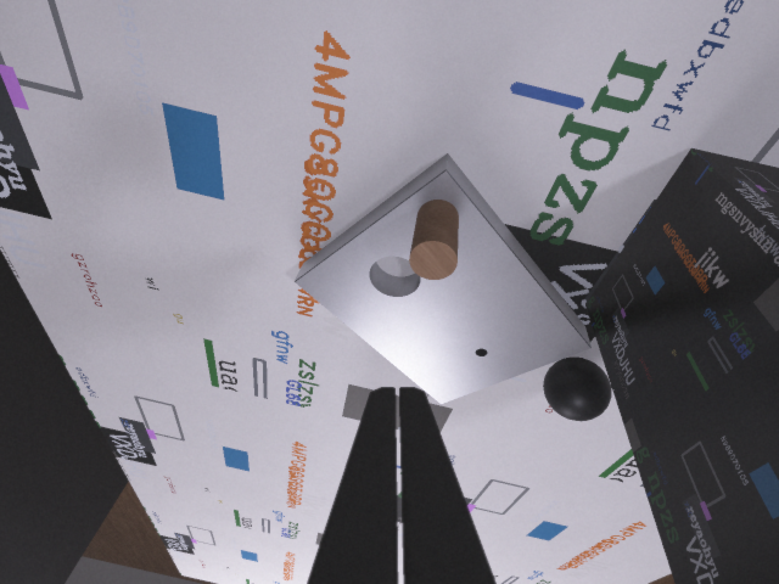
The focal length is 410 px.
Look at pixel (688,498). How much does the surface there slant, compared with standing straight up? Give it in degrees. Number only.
0
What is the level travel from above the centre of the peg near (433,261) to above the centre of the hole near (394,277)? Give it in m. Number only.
0.044
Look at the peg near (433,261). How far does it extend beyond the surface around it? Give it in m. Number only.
0.035
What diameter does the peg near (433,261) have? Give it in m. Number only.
0.020
